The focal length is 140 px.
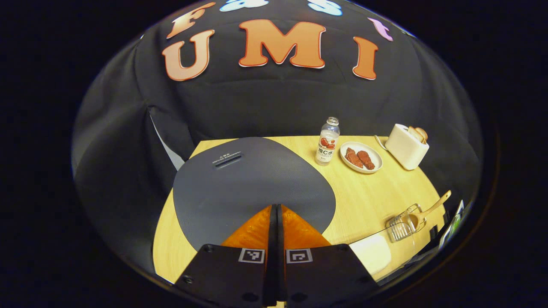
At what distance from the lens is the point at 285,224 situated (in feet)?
0.35

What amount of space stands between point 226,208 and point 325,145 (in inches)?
14.88

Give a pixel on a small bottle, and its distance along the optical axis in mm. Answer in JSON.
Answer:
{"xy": [328, 142], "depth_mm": 417}

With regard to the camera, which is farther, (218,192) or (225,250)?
(218,192)

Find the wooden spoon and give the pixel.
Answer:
[433,208]

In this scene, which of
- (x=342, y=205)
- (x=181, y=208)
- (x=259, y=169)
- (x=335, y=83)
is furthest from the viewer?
(x=335, y=83)

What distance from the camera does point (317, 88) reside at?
1.726ft

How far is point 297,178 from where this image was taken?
0.637 feet

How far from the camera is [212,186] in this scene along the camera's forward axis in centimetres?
17.9

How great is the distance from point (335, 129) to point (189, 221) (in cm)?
44.5

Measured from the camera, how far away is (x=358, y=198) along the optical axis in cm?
34.8

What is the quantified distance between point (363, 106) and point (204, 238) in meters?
0.83

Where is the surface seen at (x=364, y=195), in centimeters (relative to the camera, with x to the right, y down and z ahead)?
(29.0, 14.6, 35.3)

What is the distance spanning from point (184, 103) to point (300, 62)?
623mm

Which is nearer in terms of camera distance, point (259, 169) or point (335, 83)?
point (259, 169)

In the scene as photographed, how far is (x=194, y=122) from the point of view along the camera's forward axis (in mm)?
680

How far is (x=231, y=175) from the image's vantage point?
198mm

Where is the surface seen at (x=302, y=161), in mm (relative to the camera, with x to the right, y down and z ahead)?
(46, 10, 222)

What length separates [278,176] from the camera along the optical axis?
0.20 metres

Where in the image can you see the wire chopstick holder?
(401, 226)

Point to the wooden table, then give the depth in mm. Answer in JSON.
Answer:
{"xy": [368, 196], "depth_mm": 347}
